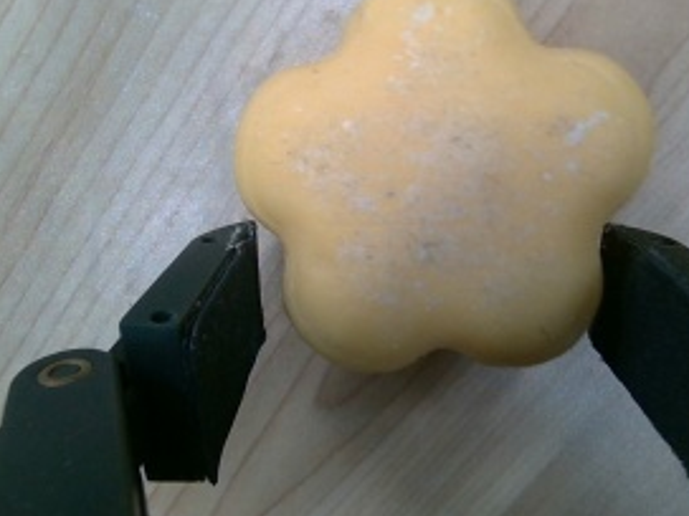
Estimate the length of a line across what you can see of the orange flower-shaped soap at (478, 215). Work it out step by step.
Real size ≈ 5.6 cm
Endpoints: (272, 79), (599, 295)
Apparent size = √((599 − 272)² + (295 − 79)²) = 392 px
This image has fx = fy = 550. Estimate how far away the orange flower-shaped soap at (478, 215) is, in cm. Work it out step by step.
Distance = focal length × real size ÷ apparent size = 550 × 5.6 ÷ 392 = 7.9 cm
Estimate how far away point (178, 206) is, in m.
0.116
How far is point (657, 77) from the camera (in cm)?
10.7
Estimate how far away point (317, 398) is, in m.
0.121
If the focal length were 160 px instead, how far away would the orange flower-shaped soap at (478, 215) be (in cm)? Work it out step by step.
Distance = focal length × real size ÷ apparent size = 160 × 5.6 ÷ 392 = 2.3 cm
